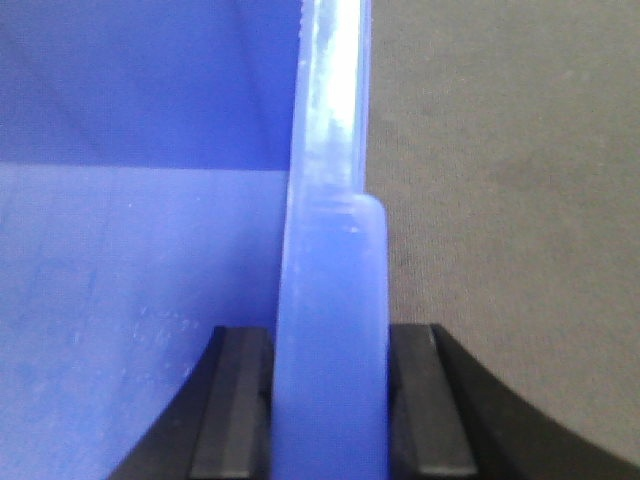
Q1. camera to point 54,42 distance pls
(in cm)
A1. Looks like 21.9 cm.

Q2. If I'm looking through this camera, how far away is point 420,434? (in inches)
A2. Maybe 3.3 in.

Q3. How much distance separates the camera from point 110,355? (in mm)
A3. It's about 273 mm away.

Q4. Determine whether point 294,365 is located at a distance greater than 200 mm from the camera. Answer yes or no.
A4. No.

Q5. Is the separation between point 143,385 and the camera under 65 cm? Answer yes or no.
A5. Yes.

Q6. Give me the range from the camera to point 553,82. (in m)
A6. Point 553,82 sits about 0.427 m away.

